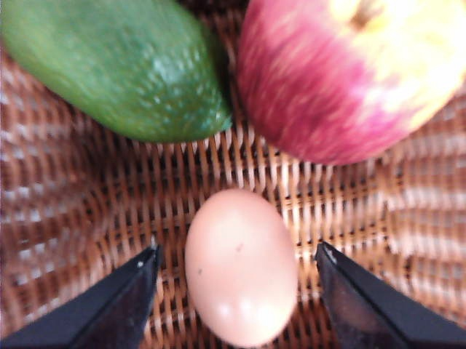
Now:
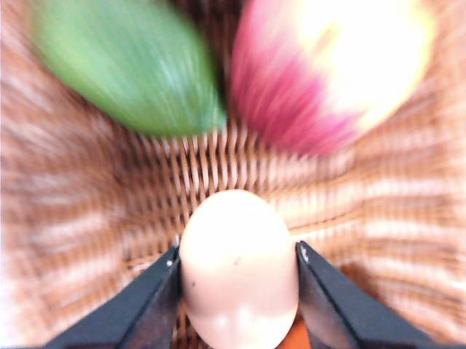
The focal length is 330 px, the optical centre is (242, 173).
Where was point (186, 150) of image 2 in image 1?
[185, 156]
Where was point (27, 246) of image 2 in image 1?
out of view
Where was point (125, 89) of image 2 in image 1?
[106, 83]
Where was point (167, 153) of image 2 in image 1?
[162, 160]
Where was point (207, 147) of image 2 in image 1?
[208, 152]
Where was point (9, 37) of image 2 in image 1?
out of view
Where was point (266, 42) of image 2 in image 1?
[285, 22]
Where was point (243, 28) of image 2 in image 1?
[255, 5]
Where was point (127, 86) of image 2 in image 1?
[109, 79]
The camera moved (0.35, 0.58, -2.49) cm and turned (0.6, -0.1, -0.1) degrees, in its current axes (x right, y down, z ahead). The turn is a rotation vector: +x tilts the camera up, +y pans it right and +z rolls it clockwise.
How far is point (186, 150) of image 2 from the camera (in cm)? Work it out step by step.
Match in image 1: (185, 156)
Lens distortion: small
With the camera's turn undone = (185, 156) rotated by (-0.6, 0.1, 0.1) degrees = (186, 159)
Shift in y = 159 − 150 = 9 px, too small to triangulate
Depth ≈ 17.8 cm
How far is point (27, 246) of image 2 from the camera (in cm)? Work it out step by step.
Match in image 1: out of view, so can't triangulate
Depth ≈ 12.5 cm
